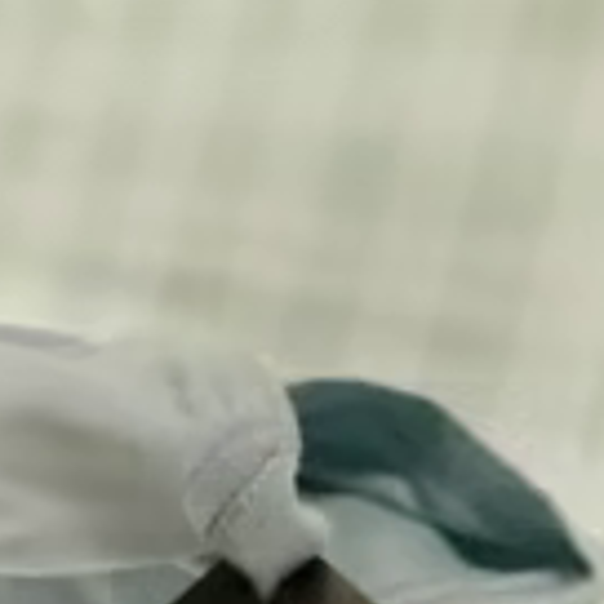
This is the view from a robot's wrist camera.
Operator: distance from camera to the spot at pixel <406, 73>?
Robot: around 17.7 inches
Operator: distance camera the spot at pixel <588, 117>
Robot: around 16.2 inches
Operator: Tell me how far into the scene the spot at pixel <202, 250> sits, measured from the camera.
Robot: around 19.0 inches
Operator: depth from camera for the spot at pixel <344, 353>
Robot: around 17.9 inches
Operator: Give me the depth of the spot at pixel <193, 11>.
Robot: around 19.5 inches
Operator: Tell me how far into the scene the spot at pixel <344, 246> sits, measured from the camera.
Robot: around 18.1 inches
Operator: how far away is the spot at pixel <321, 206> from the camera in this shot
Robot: around 18.3 inches
